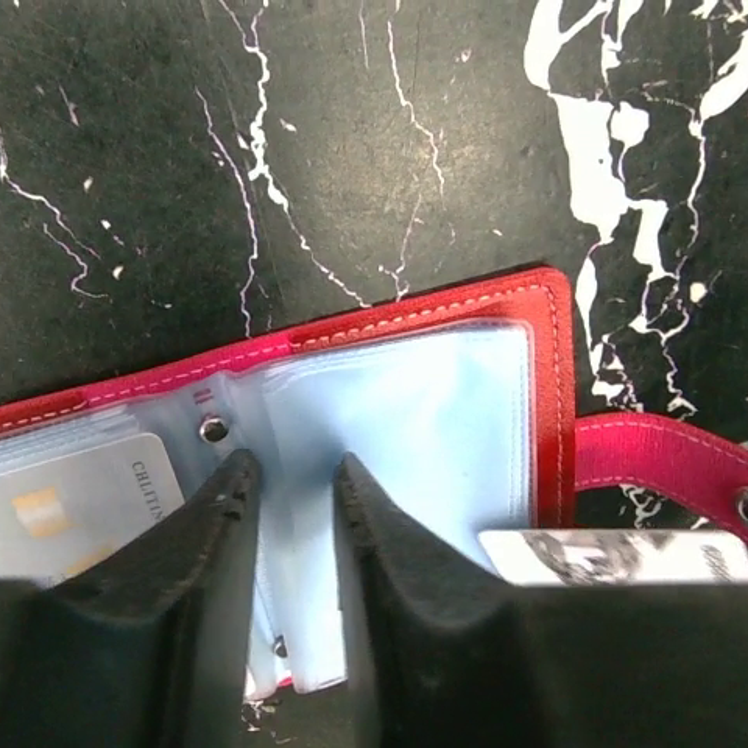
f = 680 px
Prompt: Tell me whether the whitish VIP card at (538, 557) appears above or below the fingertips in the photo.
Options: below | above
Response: below

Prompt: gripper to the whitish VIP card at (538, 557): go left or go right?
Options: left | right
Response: right

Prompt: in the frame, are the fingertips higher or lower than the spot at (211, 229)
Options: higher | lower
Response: lower

